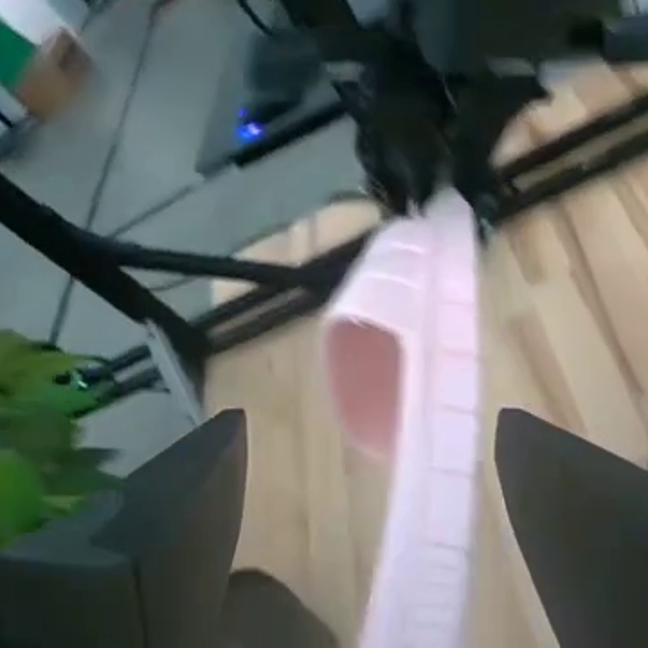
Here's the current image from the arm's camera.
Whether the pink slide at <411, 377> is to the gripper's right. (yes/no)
yes
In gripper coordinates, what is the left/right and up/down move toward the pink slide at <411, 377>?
right by 19 millimeters, down by 34 millimeters
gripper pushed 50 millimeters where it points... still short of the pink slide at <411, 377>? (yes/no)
yes
